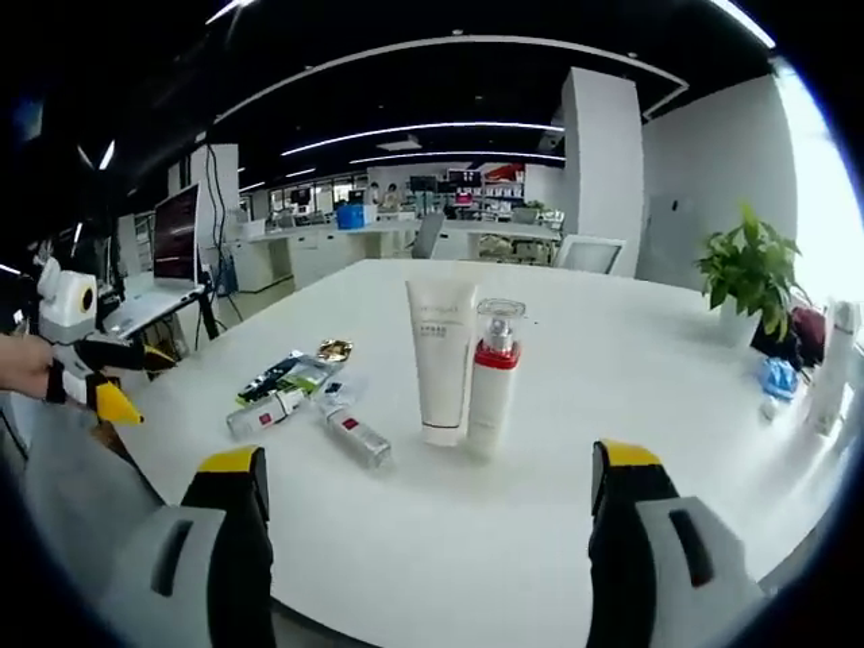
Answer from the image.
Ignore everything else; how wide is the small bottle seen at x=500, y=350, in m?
around 0.037 m
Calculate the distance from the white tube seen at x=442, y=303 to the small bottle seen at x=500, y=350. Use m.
around 0.062 m
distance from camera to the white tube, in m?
around 0.236 m
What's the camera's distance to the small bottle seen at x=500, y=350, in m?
around 0.230 m
